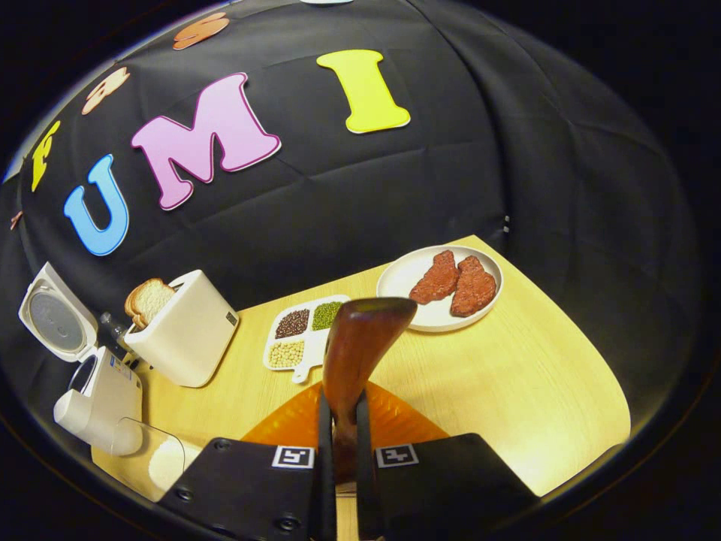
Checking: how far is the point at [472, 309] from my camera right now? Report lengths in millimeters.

297 millimeters

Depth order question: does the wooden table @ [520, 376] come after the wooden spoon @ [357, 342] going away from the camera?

yes

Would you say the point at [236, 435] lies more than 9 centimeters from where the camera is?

yes

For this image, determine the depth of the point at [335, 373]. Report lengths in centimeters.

9.6 centimeters

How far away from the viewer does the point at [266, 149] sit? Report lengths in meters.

0.453 meters

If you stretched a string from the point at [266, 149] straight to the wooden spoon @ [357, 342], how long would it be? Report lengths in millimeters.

544 millimeters

